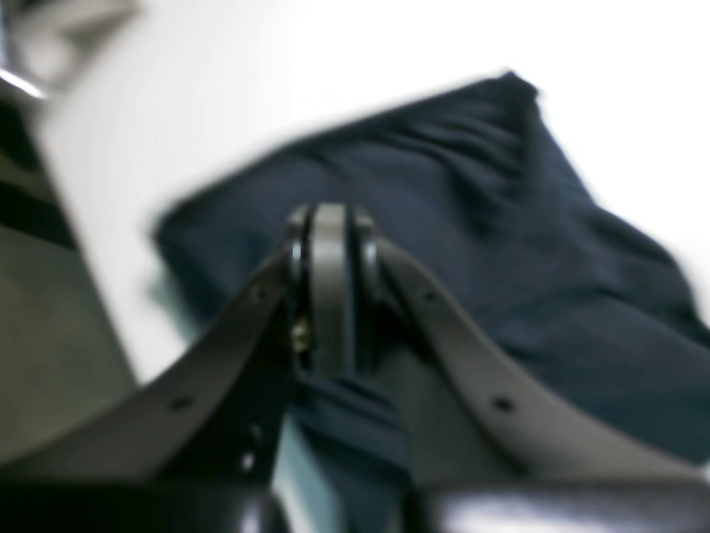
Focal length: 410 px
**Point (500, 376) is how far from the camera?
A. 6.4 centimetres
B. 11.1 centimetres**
A

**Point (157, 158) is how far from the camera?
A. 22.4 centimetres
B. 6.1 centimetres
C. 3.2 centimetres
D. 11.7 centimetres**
A

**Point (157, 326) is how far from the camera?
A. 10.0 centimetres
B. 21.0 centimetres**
B

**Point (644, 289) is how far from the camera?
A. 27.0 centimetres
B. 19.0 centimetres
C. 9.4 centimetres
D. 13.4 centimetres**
B

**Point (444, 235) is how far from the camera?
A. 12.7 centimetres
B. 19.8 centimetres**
B

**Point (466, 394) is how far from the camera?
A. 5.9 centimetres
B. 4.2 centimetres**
A

